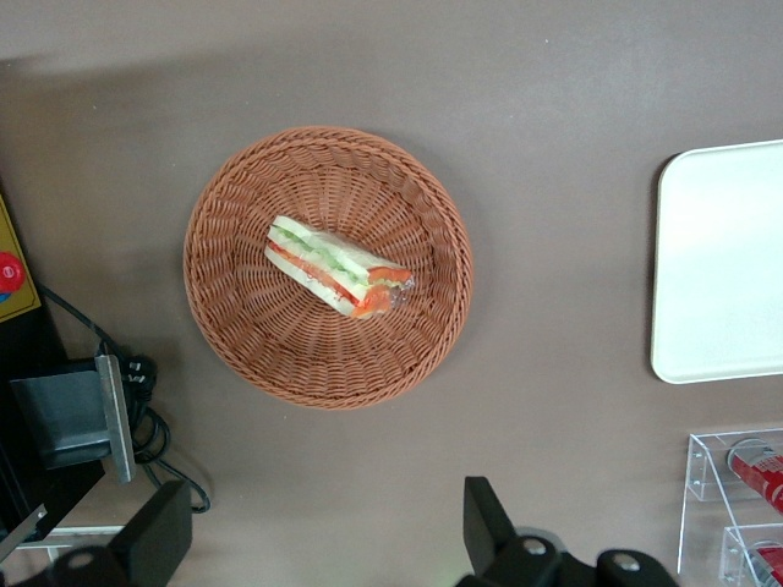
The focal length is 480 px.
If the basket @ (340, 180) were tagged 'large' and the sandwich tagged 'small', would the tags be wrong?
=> no
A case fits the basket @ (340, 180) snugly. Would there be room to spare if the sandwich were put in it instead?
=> yes
